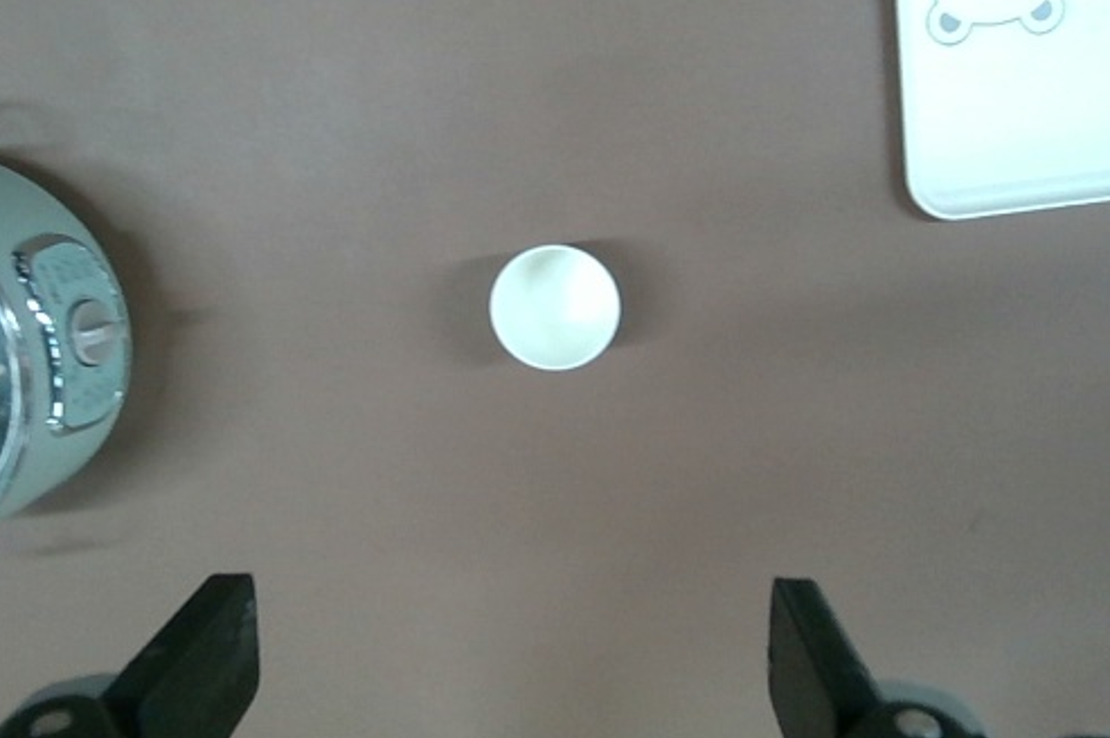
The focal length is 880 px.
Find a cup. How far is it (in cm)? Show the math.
Position in the image: (552, 298)
Endpoints: (489, 308), (620, 308)
Size in pixels = 620 − 489 = 131 px
Physical size ≈ 8.0 cm
Distance from the camera = focal length × physical size / size in pixels = 880 × 8.0 / 131 = 53.7 cm
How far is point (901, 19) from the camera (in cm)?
57.9
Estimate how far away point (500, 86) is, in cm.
58.9
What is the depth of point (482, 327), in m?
0.617
